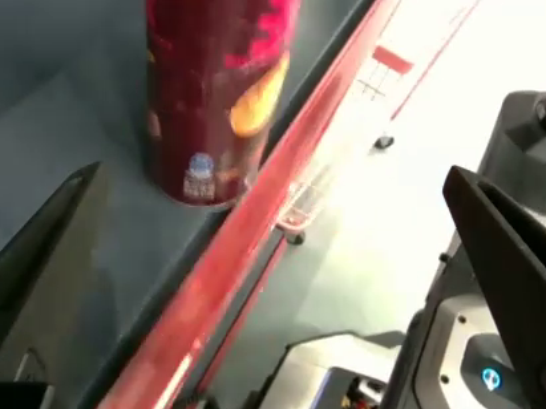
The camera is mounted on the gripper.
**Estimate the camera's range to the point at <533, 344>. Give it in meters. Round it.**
Approx. 0.09 meters

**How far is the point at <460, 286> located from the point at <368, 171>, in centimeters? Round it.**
Approx. 114 centimeters

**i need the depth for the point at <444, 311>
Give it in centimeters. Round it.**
Approx. 41 centimeters

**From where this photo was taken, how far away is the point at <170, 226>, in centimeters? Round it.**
Approx. 24 centimeters

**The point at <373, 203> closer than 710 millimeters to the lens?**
Nope

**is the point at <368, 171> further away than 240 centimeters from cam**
Nope

